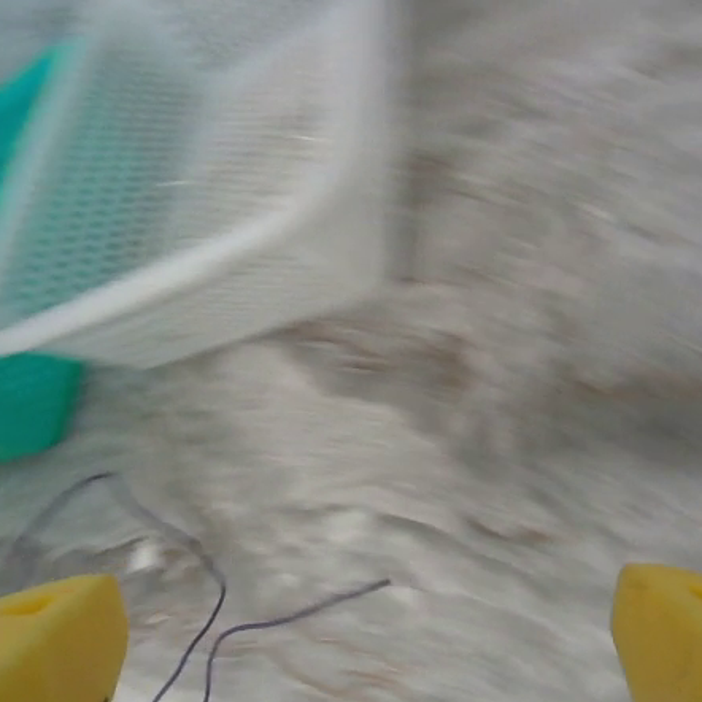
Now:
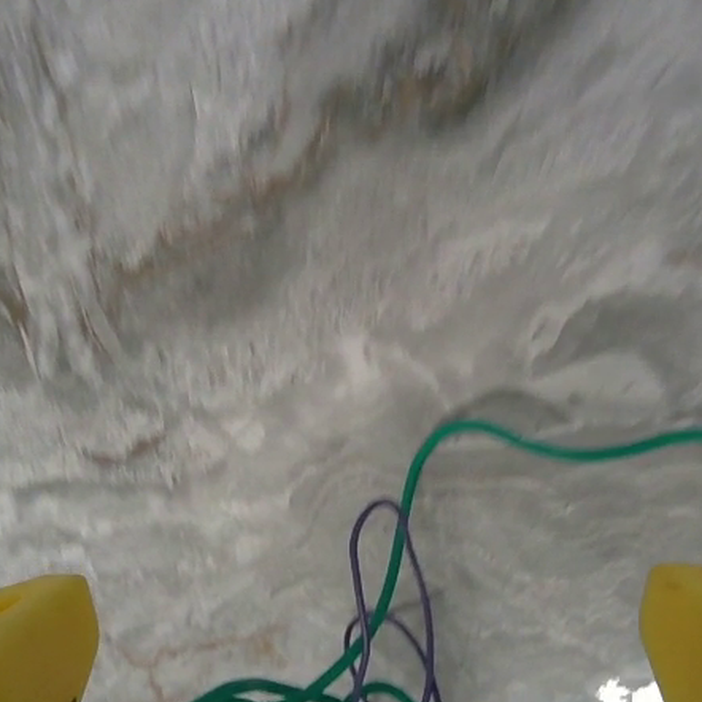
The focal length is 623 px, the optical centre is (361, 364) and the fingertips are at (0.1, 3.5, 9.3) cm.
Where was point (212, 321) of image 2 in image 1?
[661, 461]
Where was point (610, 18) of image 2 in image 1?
out of view
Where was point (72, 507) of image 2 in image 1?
[427, 555]
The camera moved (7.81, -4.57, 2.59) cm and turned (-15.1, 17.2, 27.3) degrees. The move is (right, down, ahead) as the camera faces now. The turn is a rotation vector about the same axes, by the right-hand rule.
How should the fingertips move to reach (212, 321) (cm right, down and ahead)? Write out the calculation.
Match in image 1: (661, 461)
Lens distortion: small
Corrected for the turn = (661, 461) rotated by (15.1, -17.2, -27.3) degrees = (436, 204)
Disparity in x = 436 − 212 = 224 px
Pixels from centre = 436 − 361 = 75 px
Depth = (focal length × move right − pixels from centre × move ahead) / disparity = (623 × 7.81 − 75 × 2.59) / 224 = (4865.63 − 194.25) / 224 = 4671.38 / 224 = 20.9 cm
Right of the camera = (x − centre x) × depth / focal length = (212 − 361) × 20.9 / 623 = -5.0 cm
Down from the camera = (y − centre y) × depth / focal length = (321 − 364) × 20.9 / 623 = -1.4 cm
From the fingertips = (right, down, depth) − fingertips = (-5.0, -1.4, 20.9) − (0.1, 3.5, 9.3) = (-5.1, -4.9, 11.6) cm
Between the fingers? no
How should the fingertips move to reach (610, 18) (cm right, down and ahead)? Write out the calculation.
Match in image 1: out of view, so can't triangulate
Depth by eye ≈ 15.9 cm
Right of the camera ≈ 6.5 cm
Down from the camera ≈ -9.0 cm
From the fingertips = (right, down, depth) − fingertips = (6.5, -9.0, 15.9) − (0.1, 3.5, 9.3) = (6.4, -12.5, 6.6) cm
Between the fingers? no
